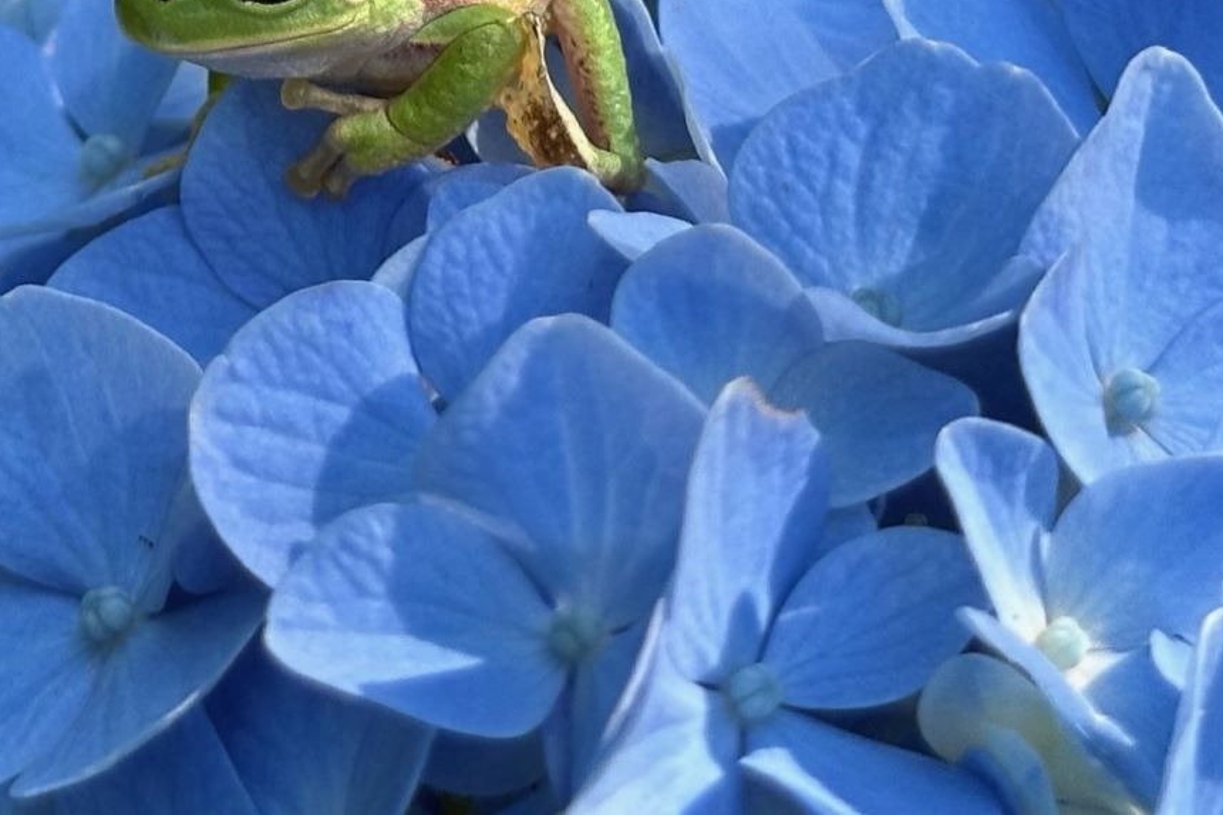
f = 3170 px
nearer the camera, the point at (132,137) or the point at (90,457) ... the point at (90,457)
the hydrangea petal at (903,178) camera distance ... 18.5 cm
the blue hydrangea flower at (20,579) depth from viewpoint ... 18.7 cm
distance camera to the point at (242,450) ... 17.5 cm
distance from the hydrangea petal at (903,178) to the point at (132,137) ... 5.7 cm
